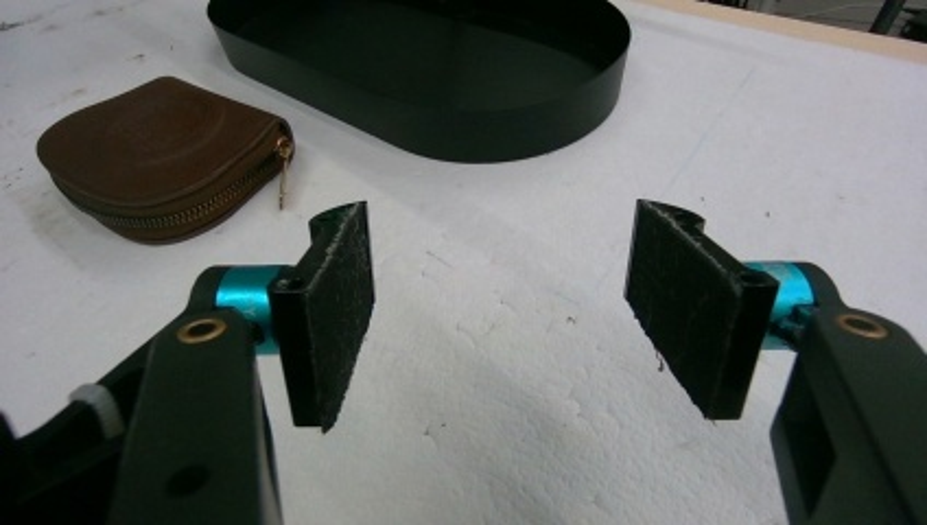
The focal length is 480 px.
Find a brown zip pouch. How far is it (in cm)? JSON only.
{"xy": [162, 156], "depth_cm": 21.3}
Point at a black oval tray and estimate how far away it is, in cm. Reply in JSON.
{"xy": [477, 82], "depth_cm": 28.3}
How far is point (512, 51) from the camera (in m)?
0.303
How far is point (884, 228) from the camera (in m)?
0.185
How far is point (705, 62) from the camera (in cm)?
27.8
